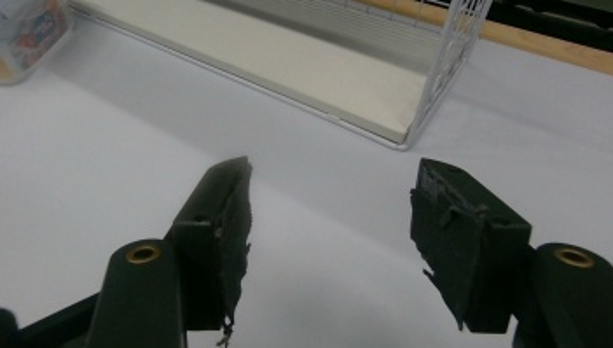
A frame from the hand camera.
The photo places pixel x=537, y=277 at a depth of 7 cm.
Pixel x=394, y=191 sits 25 cm from the camera.
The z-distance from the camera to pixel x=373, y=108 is 28 cm.
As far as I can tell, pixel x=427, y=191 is 10 cm from the camera.
